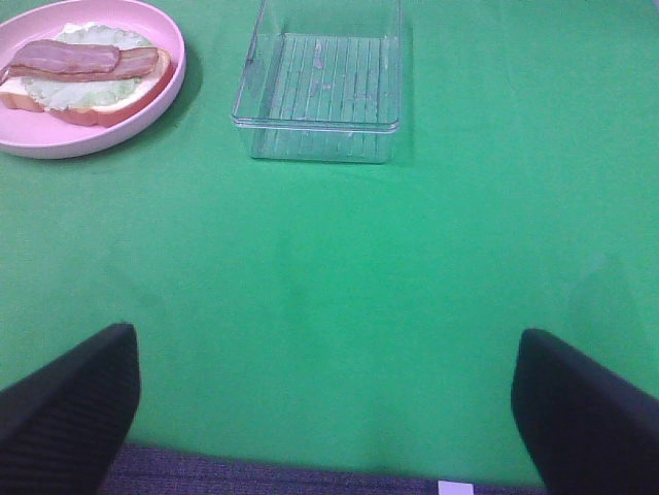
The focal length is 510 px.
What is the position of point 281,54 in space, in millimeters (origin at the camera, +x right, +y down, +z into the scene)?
(-47, -172, 507)

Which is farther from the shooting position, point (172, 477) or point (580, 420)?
point (172, 477)

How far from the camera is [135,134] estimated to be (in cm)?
43.9

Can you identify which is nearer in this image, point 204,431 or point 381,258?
point 204,431

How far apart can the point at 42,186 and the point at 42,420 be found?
406 mm

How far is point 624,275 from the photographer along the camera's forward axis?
0.354 m

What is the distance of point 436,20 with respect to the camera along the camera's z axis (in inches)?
20.39

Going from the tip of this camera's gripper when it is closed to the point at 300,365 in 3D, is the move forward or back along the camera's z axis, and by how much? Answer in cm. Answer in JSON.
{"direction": "forward", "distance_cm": 21.2}

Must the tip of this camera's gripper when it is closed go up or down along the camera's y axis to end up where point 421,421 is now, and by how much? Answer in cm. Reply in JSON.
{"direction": "down", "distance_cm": 8.3}

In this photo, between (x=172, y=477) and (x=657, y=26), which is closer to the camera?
(x=172, y=477)

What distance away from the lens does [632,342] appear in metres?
0.328

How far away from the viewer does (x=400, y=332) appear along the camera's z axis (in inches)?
13.41

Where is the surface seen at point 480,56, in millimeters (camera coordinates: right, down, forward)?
(141, -162, 485)

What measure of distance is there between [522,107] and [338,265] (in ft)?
0.720

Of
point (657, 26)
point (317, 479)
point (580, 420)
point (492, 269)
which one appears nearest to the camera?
point (580, 420)

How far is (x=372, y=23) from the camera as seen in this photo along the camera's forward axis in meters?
0.524

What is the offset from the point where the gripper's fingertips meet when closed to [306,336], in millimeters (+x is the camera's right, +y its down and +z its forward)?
(-16, 40, 222)

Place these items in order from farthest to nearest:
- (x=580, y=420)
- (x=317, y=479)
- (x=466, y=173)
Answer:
(x=466, y=173) > (x=317, y=479) > (x=580, y=420)

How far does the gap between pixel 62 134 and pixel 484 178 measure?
35.7 cm

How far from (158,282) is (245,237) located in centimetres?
7.0

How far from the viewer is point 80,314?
0.362 meters

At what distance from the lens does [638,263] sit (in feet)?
1.176

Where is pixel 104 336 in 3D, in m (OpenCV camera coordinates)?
(-0.045, 0.021, 0.104)

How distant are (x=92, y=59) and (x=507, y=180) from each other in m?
0.373

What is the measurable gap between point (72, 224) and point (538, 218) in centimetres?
35.6

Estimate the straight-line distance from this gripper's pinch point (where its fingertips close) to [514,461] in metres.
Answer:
0.226

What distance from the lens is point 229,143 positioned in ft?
1.455
